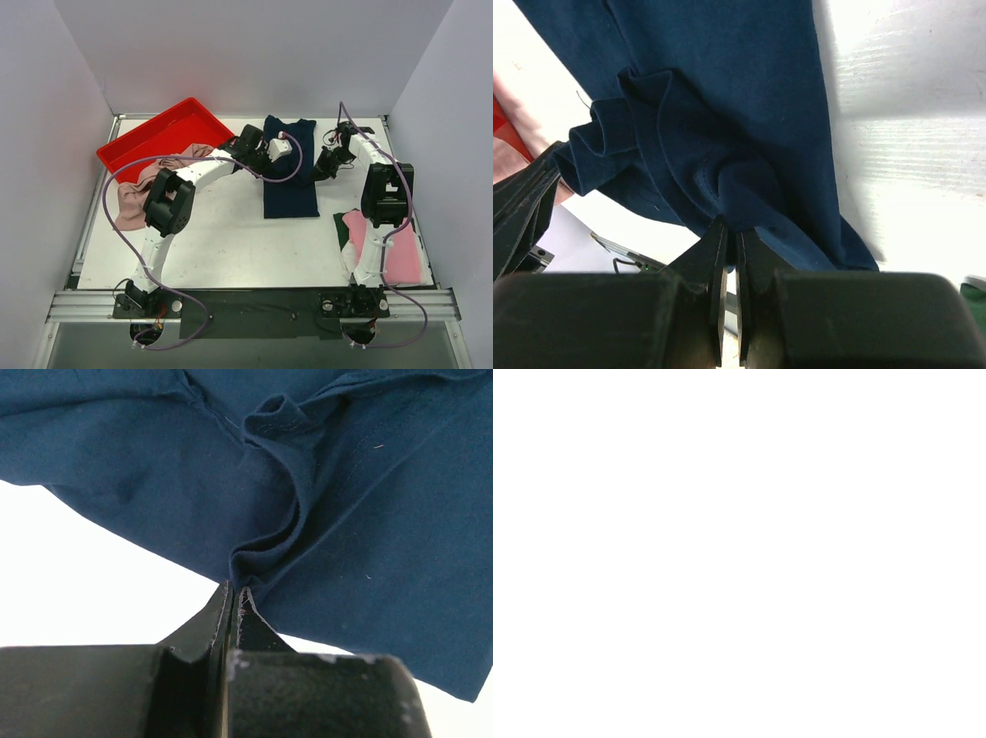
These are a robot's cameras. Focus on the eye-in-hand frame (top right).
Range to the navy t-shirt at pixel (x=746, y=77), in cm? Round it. 14 cm.
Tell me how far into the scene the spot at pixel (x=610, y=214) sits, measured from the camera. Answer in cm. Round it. 56 cm.
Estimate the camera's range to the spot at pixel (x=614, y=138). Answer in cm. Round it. 17 cm.
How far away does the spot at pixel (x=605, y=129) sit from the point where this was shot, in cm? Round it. 17 cm.
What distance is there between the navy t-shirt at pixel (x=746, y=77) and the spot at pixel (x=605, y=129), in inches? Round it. 3 in.
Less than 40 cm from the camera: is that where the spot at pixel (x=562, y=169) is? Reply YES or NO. YES.
